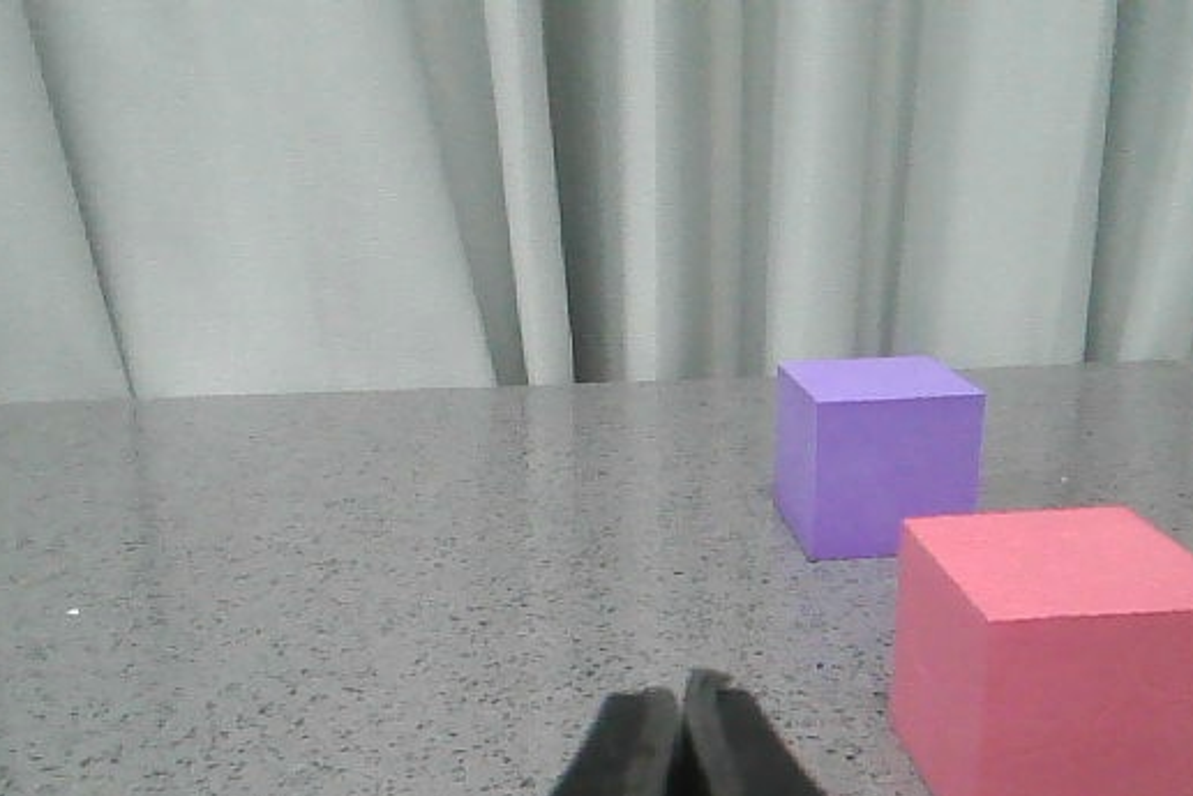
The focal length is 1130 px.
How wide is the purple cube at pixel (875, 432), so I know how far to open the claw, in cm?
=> 7.8 centimetres
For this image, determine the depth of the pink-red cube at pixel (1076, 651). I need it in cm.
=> 23.6 centimetres
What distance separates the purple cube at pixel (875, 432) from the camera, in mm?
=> 393 millimetres
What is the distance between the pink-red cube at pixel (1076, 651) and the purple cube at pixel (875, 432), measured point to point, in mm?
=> 167 millimetres
